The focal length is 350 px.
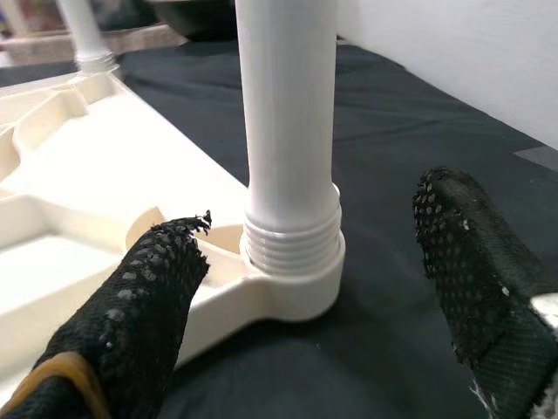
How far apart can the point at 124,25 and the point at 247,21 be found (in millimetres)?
904

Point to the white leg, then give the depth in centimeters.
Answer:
[287,114], 11.9 centimeters

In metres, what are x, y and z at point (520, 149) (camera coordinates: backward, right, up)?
(-0.346, 0.237, 0.055)

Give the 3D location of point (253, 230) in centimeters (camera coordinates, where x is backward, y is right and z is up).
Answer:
(-14.8, -1.1, -1.0)

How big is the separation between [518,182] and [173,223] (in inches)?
11.64

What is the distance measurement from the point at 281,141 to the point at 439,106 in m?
0.39

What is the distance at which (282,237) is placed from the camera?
0.14 meters

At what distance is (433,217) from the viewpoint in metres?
0.08

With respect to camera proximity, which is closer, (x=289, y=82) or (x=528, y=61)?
(x=289, y=82)

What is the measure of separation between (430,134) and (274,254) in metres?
0.29

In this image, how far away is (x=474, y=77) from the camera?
451 millimetres

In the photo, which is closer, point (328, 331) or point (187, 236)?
point (187, 236)

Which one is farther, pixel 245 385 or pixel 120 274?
pixel 245 385

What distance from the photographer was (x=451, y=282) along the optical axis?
0.08 meters

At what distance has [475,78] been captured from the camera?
1.476 ft

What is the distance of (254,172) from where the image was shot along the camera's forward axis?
0.14 meters

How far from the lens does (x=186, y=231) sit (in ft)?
0.29

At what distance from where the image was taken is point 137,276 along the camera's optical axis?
6.7cm
